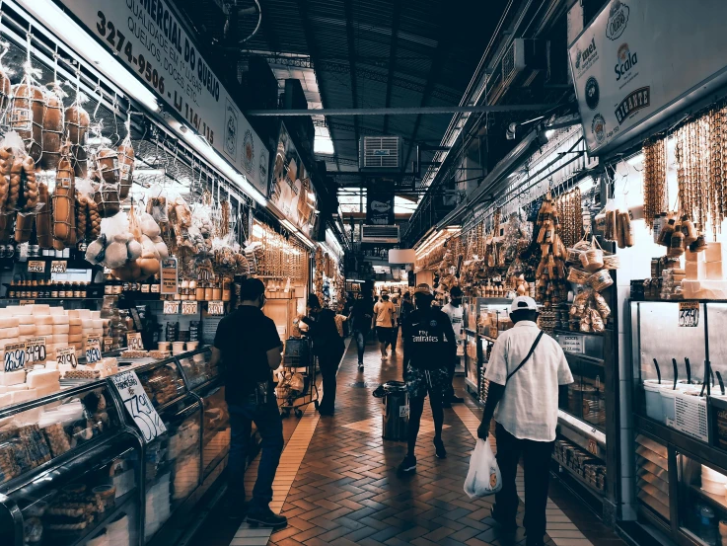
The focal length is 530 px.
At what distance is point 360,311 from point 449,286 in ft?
9.06

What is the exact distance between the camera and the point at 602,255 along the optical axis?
412 cm

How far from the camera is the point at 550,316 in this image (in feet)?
17.4

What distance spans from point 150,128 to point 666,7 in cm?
345

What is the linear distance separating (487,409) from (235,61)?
433cm

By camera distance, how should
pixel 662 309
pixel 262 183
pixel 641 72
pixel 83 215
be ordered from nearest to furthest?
1. pixel 83 215
2. pixel 641 72
3. pixel 662 309
4. pixel 262 183

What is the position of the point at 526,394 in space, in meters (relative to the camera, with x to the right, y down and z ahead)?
(1.14, 0.85, 3.72)

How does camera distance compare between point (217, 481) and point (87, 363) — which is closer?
point (87, 363)

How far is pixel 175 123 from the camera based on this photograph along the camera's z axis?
11.7 ft

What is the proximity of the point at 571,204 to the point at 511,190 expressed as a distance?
260 cm

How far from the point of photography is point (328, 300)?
1725 centimetres

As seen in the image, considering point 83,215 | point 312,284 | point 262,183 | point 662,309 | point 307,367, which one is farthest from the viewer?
point 312,284

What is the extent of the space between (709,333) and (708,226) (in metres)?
0.76

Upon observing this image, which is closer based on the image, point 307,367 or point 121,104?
point 121,104

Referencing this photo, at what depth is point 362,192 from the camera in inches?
624

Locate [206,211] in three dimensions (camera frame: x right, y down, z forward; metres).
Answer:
(-1.42, -0.55, 4.80)

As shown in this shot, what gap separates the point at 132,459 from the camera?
2.90m

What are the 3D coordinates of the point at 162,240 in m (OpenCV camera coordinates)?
(-1.44, -0.23, 3.79)

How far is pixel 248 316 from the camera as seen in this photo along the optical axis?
4.27 meters

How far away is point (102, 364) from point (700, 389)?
4.10 metres

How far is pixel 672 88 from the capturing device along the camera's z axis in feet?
10.3

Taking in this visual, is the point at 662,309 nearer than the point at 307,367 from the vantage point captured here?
Yes

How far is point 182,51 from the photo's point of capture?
11.4 ft
